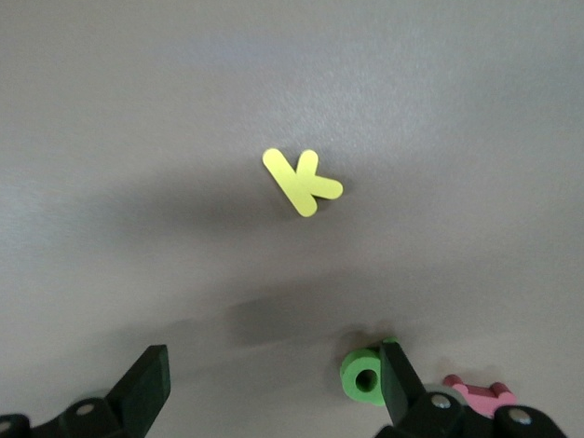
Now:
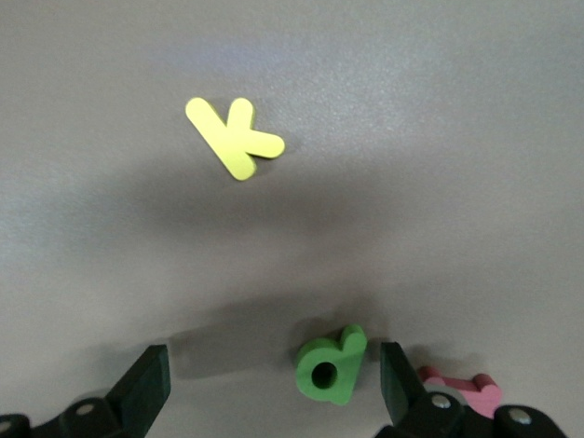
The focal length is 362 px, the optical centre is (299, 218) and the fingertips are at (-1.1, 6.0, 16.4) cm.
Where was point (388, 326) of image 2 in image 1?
[420, 340]
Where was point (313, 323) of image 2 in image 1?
[357, 336]
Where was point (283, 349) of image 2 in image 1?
[331, 357]
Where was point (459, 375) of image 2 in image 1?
[479, 383]
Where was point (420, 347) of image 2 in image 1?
[446, 358]
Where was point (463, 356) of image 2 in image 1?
[483, 367]
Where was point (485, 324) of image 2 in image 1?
[502, 341]
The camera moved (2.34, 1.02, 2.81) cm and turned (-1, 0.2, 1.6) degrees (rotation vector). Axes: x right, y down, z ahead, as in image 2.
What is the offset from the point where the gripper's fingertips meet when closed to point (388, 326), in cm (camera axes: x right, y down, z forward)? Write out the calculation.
Match in image 1: (420, 340)
Lens distortion: small
With the camera's turn undone = (420, 340) rotated by (1, -0.2, -1.6) degrees = (421, 329)
Parallax in x = 421 - 388 = 33 px
Pixels from centre = 421 - 299 = 122 px
Depth = (focal length * move right - pixels from centre * move ahead) / parallax = (362 * 2.34 - 122 * 2.81) / 33 = (847.08 - 342.82) / 33 = 504.26 / 33 = 15.3 cm
Right of the camera = (x - centre x) * depth / focal length = (388 - 299) * 15.3 / 362 = 3.8 cm
Down from the camera = (y - centre y) * depth / focal length = (326 - 218) * 15.3 / 362 = 4.6 cm
From the fingertips = (right, down, depth) - fingertips = (3.8, 4.6, 15.3) - (-1.1, 6.0, 16.4) = (4.9, -1.4, -1.1) cm
Between the fingers? maybe
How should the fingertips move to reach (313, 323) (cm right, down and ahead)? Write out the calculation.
Match in image 1: (357, 336)
Lens distortion: small
With the camera's turn undone = (357, 336) rotated by (1, -0.2, -1.6) degrees = (359, 327)
Parallax in x = 359 - 313 = 46 px
Pixels from centre = 359 - 299 = 60 px
Depth = (focal length * move right - pixels from centre * move ahead) / parallax = (362 * 2.34 - 60 * 2.81) / 46 = (847.08 - 168.6) / 46 = 678.48 / 46 = 14.7 cm
Right of the camera = (x - centre x) * depth / focal length = (313 - 299) * 14.7 / 362 = 0.6 cm
Down from the camera = (y - centre y) * depth / focal length = (323 - 218) * 14.7 / 362 = 4.3 cm
From the fingertips = (right, down, depth) - fingertips = (0.6, 4.3, 14.7) - (-1.1, 6.0, 16.4) = (1.7, -1.7, -1.7) cm
Between the fingers? no
